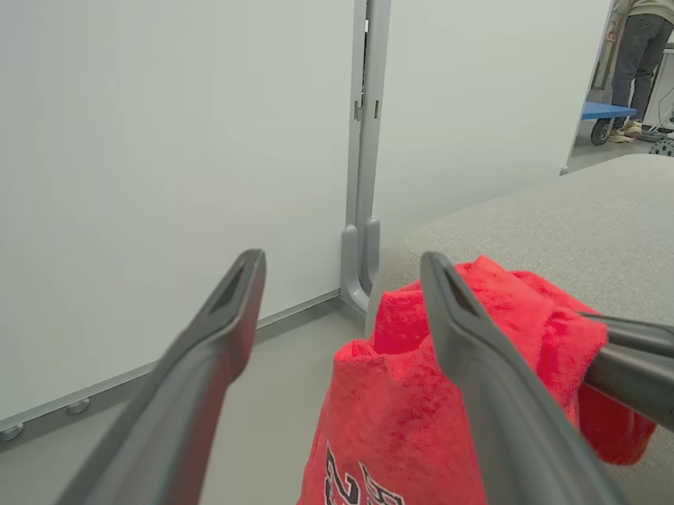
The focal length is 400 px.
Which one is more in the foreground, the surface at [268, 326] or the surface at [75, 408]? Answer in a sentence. The surface at [75, 408] is in front.
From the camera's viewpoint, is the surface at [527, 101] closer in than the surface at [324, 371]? no
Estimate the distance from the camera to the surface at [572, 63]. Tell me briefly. Around 118.2 cm.
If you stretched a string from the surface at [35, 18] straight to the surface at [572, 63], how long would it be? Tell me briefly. approx 135.3 cm
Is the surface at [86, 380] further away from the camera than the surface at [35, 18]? yes
